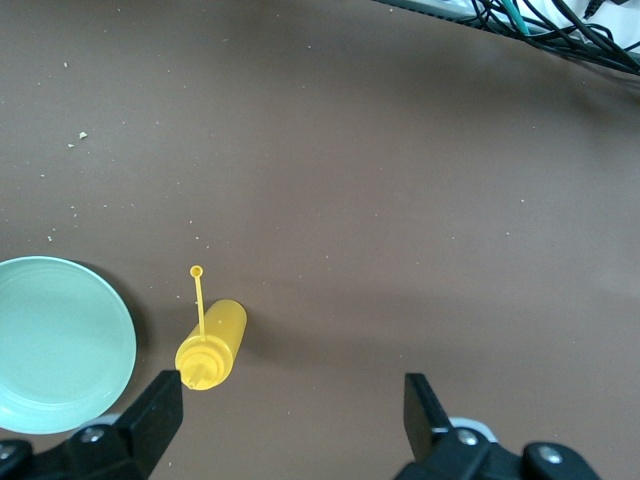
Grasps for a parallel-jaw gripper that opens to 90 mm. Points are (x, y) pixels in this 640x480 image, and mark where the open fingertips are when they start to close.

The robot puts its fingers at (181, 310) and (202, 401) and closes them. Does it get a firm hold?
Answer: Yes

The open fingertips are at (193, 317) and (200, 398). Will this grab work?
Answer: Yes

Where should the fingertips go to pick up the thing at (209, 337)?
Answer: [[170, 319], [235, 401]]

